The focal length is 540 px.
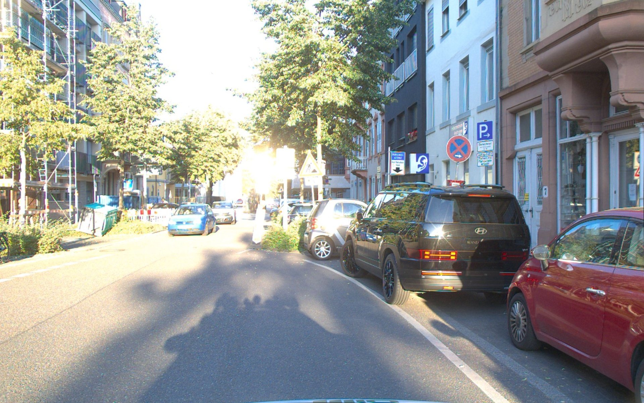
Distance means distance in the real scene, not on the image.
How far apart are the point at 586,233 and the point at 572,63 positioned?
6626mm

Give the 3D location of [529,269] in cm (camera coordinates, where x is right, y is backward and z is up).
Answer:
(215, -578, -72)

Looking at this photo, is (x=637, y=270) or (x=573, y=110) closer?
(x=637, y=270)

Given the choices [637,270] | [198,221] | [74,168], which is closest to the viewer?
[637,270]

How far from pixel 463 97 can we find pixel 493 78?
116 inches

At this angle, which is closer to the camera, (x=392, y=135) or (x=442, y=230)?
(x=442, y=230)

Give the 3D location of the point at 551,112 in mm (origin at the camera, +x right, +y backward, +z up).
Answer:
(5574, -13431, 2020)

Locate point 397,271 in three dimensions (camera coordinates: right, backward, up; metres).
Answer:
(1.02, -7.79, -1.01)

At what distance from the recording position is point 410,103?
26734 mm

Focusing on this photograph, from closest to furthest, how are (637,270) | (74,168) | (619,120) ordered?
(637,270) < (619,120) < (74,168)

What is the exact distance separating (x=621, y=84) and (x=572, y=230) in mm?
5387

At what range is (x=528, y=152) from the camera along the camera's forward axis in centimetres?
1521

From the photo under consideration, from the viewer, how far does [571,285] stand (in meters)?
4.80

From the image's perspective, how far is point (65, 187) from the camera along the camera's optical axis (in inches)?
1152

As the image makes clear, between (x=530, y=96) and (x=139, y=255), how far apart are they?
11.6 meters

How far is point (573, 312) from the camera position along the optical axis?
4715 millimetres

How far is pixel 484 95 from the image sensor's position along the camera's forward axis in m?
18.1

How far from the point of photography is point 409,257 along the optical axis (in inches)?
295

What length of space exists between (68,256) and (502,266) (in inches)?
504

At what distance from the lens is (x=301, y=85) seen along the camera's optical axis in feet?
61.3

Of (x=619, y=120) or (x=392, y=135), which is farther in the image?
(x=392, y=135)

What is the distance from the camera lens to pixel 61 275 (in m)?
11.3

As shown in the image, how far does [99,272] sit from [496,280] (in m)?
8.16
